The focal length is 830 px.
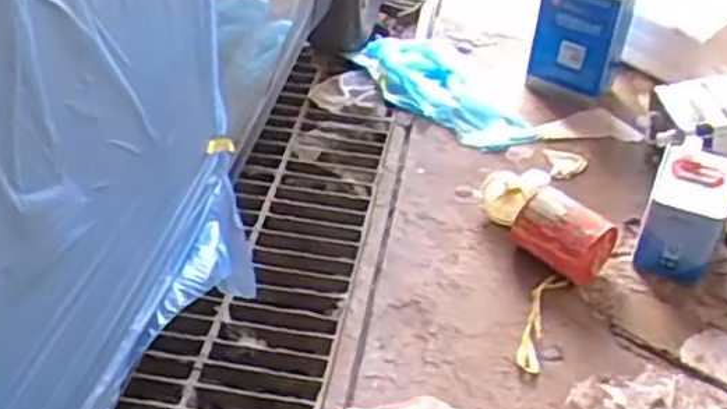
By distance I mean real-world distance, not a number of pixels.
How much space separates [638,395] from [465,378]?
0.796 ft

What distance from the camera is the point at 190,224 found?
3.093ft

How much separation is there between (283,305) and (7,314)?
26.45 inches

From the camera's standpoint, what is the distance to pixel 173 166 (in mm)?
859

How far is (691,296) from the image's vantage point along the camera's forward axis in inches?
51.76

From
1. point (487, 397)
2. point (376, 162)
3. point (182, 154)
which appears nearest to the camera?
point (182, 154)

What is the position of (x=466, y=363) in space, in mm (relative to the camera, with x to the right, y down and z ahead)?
(148, 228, 1186)

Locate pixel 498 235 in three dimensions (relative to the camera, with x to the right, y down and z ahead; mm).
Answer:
(225, 51, 1389)

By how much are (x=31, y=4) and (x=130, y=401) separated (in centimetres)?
68.4

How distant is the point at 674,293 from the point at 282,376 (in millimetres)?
641

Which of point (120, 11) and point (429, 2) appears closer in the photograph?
point (120, 11)

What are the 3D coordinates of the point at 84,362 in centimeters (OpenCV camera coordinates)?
(-25.8, 14.6, 75.1)

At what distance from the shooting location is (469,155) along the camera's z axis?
153.4 centimetres

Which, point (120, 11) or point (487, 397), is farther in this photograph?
point (487, 397)

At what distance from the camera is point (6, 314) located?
0.568 metres

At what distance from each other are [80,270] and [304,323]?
55.2 centimetres

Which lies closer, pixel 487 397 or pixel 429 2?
pixel 487 397

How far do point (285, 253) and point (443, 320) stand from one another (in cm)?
27.2

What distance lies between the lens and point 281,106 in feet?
5.227

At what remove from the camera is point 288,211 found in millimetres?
1389

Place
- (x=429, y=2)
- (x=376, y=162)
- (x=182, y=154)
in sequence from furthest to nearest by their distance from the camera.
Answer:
(x=429, y=2) → (x=376, y=162) → (x=182, y=154)

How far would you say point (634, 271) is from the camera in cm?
134.9

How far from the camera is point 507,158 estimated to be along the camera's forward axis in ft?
5.025
